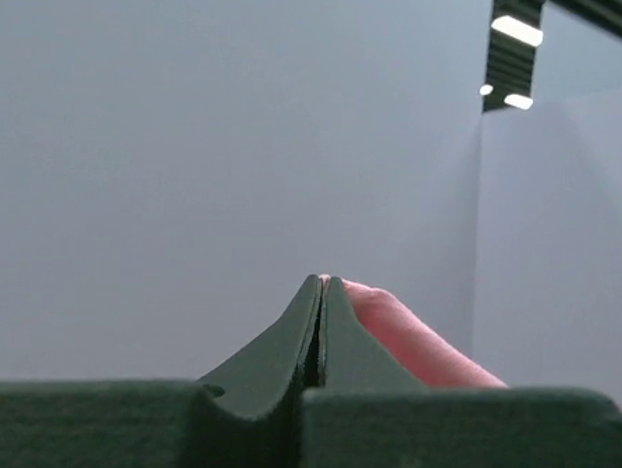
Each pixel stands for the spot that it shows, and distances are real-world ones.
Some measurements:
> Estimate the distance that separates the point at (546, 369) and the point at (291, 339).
around 102 centimetres
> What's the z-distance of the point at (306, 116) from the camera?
around 86 centimetres
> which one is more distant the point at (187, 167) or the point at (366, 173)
the point at (366, 173)
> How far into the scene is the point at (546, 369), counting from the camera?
around 99 centimetres
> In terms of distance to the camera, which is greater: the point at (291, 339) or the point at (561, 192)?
the point at (561, 192)
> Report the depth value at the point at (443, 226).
around 106 centimetres
